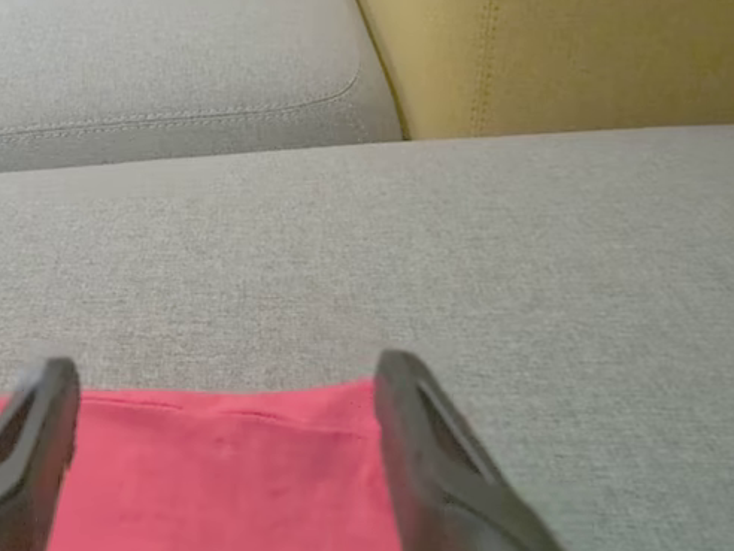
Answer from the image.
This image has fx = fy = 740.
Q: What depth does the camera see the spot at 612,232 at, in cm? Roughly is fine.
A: Roughly 32 cm
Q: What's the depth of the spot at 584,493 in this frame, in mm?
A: Roughly 208 mm
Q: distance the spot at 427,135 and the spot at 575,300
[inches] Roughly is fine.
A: Roughly 13 in
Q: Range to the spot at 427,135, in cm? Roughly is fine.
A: Roughly 59 cm
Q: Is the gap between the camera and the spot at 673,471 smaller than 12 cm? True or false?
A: False
